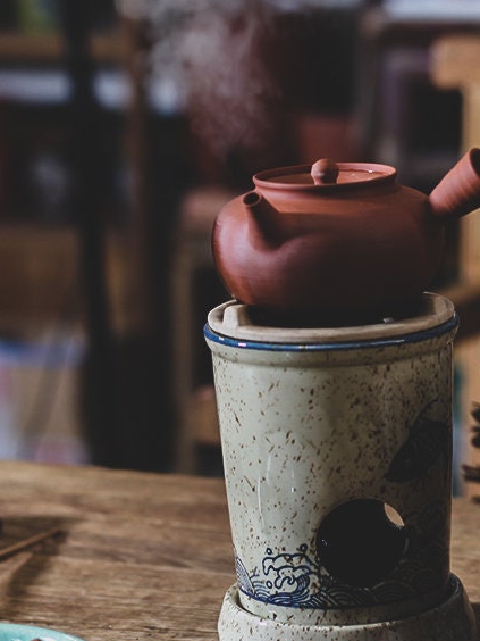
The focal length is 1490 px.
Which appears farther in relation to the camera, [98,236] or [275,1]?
[275,1]

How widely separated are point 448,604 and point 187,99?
288 centimetres

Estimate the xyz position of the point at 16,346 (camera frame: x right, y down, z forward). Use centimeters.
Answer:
(-58, 7, 388)

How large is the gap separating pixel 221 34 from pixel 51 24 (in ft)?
1.49

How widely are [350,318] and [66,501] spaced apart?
1.48ft

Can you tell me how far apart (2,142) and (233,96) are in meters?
0.72

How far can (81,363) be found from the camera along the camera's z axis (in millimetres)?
3761

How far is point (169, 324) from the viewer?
380 centimetres

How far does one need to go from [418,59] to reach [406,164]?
245mm

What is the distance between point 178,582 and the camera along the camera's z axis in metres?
1.03

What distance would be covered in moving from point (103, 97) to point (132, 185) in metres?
0.54

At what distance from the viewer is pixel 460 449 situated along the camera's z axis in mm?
2131

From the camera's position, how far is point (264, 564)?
861 millimetres

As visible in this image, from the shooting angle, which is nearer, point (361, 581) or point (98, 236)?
point (361, 581)

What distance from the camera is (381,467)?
0.84 m

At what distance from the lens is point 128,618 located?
3.16ft

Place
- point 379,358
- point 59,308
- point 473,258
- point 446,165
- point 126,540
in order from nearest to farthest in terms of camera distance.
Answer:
point 379,358 < point 126,540 < point 473,258 < point 446,165 < point 59,308

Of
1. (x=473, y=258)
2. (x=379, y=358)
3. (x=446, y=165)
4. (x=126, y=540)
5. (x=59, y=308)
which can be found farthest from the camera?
(x=59, y=308)

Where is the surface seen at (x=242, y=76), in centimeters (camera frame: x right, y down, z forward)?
(1, -58, 353)

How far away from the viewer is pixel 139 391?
3676mm

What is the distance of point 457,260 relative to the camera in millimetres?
3526

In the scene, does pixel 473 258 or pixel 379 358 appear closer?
pixel 379 358

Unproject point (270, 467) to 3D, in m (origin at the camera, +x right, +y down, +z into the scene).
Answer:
(0.02, 0.08, 0.84)
